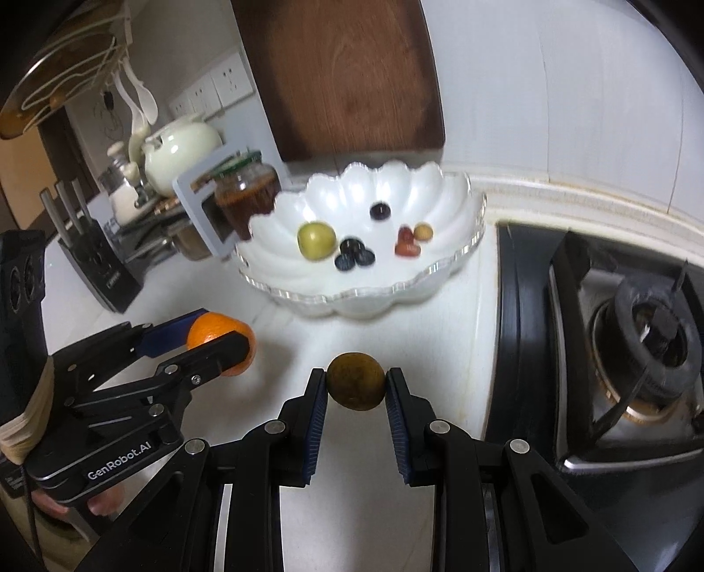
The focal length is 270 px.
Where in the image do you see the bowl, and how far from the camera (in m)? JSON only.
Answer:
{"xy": [457, 193], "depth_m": 0.298}

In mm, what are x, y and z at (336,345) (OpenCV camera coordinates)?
(-19, 40, 252)

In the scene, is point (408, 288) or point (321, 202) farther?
point (321, 202)

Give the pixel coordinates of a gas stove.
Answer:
(616,343)

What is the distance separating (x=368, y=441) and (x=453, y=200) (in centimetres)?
28.5

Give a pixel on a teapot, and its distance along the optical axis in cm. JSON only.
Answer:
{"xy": [180, 149], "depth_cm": 32.8}

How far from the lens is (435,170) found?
0.327 meters

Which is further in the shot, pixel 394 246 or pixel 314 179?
pixel 314 179

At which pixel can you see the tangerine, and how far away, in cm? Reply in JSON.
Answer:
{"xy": [216, 330], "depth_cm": 14.4}

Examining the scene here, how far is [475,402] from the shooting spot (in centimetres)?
18.2

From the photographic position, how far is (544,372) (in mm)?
176

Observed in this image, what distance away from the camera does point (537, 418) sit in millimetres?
154

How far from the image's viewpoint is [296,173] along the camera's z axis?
0.457 m

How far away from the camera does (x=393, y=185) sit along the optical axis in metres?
0.372

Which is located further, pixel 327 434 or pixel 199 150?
pixel 199 150

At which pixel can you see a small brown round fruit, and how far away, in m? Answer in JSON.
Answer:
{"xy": [356, 380], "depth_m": 0.108}

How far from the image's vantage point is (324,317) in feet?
0.921

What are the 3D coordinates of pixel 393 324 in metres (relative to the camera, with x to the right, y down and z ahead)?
(0.035, 0.020, 0.254)

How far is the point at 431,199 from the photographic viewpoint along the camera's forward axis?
1.117 ft

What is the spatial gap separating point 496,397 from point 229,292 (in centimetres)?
35.0

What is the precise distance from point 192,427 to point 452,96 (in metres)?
0.498

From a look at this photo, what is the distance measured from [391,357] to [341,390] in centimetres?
12.7
